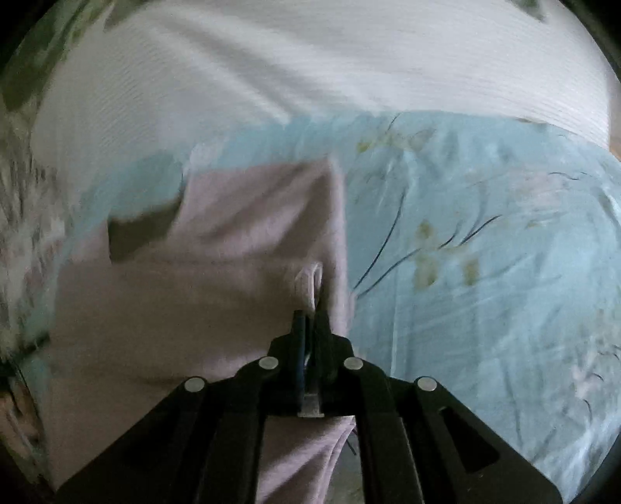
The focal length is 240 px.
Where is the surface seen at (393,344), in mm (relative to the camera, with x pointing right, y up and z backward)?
(48, -52, -124)

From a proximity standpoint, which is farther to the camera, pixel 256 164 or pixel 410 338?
pixel 256 164

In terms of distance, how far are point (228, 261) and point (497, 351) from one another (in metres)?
0.185

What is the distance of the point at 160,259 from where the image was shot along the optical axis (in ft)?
0.591

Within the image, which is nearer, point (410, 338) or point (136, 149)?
point (410, 338)

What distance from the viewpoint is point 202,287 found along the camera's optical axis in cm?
15.4

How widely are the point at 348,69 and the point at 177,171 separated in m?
0.236

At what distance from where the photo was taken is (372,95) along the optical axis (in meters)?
0.230

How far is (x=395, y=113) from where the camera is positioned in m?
0.236

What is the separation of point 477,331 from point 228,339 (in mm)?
153

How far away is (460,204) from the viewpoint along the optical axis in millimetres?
163

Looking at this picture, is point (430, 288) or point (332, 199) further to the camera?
point (332, 199)

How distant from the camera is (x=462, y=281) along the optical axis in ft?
0.430

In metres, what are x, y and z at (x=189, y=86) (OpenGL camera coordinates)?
(-0.157, 0.220, -0.227)

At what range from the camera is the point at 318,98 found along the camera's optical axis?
24.0cm

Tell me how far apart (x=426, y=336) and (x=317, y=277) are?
0.242 feet

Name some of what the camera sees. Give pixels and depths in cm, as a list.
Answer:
- white ribbed blanket (310, 58): 20.7 cm

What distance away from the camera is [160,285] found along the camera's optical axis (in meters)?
0.163
